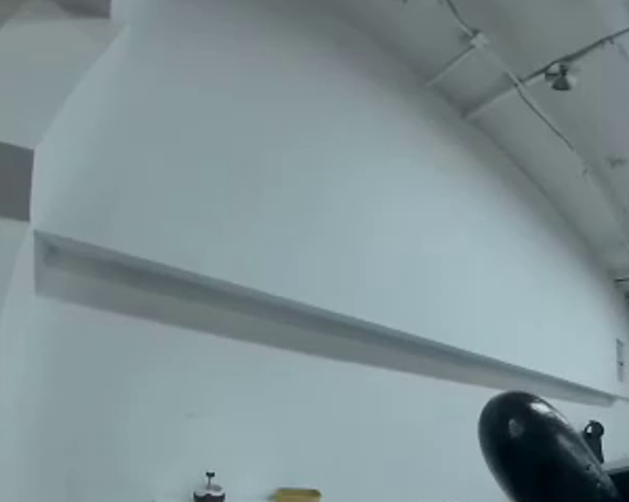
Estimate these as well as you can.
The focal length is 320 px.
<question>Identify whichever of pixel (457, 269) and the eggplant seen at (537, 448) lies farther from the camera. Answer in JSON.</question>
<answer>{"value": "pixel (457, 269)"}</answer>
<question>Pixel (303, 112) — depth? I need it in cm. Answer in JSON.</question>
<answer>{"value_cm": 150.2}</answer>
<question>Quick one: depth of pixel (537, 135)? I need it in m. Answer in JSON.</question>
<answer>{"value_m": 2.034}</answer>
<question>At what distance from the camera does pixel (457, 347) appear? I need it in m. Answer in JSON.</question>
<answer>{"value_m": 1.433}</answer>
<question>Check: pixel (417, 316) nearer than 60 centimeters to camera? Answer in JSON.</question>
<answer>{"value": false}</answer>
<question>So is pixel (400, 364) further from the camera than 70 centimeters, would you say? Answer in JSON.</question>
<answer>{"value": true}</answer>
